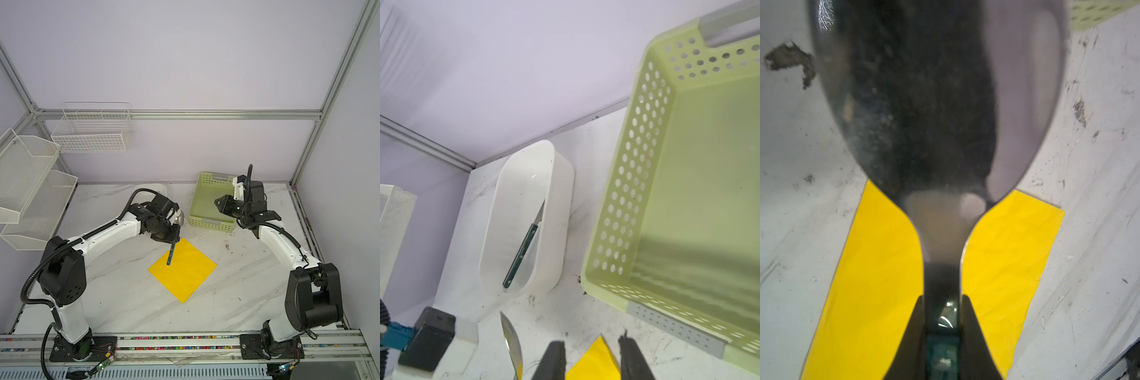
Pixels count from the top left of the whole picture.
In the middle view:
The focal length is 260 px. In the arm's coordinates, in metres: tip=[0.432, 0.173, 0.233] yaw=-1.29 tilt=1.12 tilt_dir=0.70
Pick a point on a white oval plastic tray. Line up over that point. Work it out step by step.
White oval plastic tray: at (560, 206)
Spot straight below the gripper: (703, 352)
Gap right in the image ≈ -0.194 m
Gap up in the image ≈ 0.193 m
Image right, in the arm's axes = (cos(yaw), sin(yaw)) = (cos(-1.29), sin(-1.29)) = (0.277, -0.961)
Image up, in the arm's axes = (-sin(yaw), cos(yaw)) = (0.961, 0.277)
Move = gap right × image right + gap up × image up = -0.194 × (0.277, -0.961) + 0.193 × (0.961, 0.277) = (0.132, 0.240) m
Target = tip + move = (0.432, 0.173) + (0.132, 0.240) = (0.564, 0.413) m
Length of the move = √(0.132² + 0.240²) = 0.274 m
Lined up before moving (within 0.02 m)? 0.274 ≥ 0.02, so no
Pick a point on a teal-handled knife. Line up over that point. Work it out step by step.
Teal-handled knife: at (522, 249)
Spot straight below the gripper: (703, 352)
Gap right in the image ≈ -0.297 m
Gap up in the image ≈ 0.152 m
Image right, in the arm's axes = (cos(yaw), sin(yaw)) = (cos(-1.29), sin(-1.29)) = (0.277, -0.961)
Image up, in the arm's axes = (-sin(yaw), cos(yaw)) = (0.961, 0.277)
Move = gap right × image right + gap up × image up = -0.297 × (0.277, -0.961) + 0.152 × (0.961, 0.277) = (0.064, 0.328) m
Target = tip + move = (0.432, 0.173) + (0.064, 0.328) = (0.496, 0.501) m
Length of the move = √(0.064² + 0.328²) = 0.334 m
Lined up before moving (within 0.02 m)? 0.334 ≥ 0.02, so no
